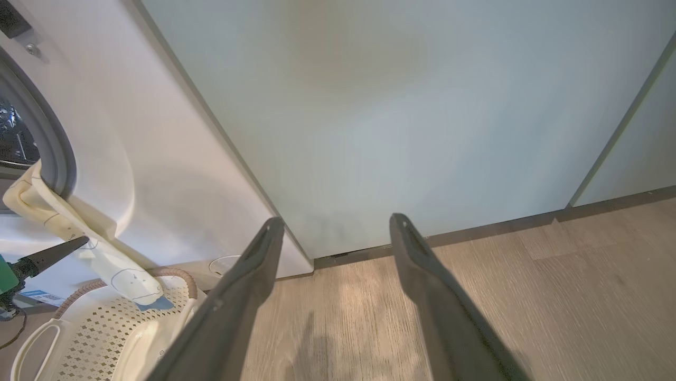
- How far is the surface at column 517, row 328 away from the surface at column 408, row 208? (in millimetres)
- 262 mm.
- If you measured straight from the surface at column 84, row 302 to the surface at column 153, row 133 with a ruler, what would you get? (in millimetres)
- 430 mm.
- Tell me the distance between the camera and the floor near column 554, row 275. (in millimetres)
- 421 mm.
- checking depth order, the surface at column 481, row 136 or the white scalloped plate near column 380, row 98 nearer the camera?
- I can't see the white scalloped plate here.
